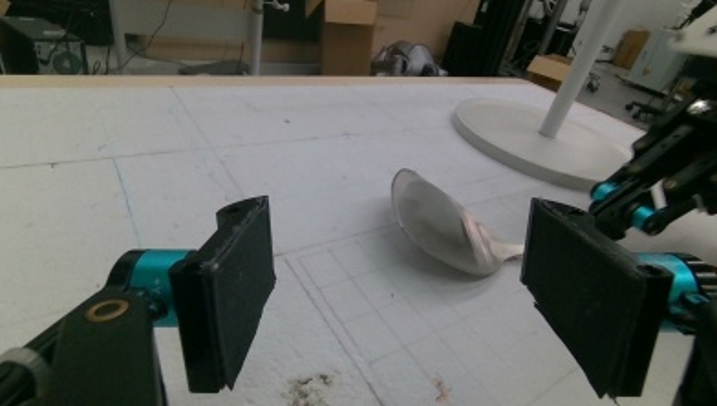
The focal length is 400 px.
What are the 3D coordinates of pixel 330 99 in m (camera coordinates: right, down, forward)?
(-0.031, -0.114, 0.440)

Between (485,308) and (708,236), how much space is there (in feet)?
0.862

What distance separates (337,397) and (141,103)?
30.7 centimetres

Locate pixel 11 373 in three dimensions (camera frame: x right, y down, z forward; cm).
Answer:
(-5.0, 2.5, 5.7)

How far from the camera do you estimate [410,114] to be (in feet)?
1.479

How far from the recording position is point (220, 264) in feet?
0.234

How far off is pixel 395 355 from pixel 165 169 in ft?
0.637

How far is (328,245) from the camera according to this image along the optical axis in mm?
233

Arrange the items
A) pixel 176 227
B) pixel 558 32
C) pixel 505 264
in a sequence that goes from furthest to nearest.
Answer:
pixel 558 32, pixel 505 264, pixel 176 227

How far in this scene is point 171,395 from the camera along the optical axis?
14.6 cm

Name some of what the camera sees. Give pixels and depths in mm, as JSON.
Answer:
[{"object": "spoon", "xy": [443, 227], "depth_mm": 217}]

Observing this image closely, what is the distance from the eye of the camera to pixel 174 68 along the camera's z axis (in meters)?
2.194

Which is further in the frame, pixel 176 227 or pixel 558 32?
pixel 558 32

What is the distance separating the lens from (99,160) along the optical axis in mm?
262

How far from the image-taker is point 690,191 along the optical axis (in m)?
0.241

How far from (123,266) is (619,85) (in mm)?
5132

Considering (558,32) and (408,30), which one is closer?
(408,30)

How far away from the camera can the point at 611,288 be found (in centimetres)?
7.2
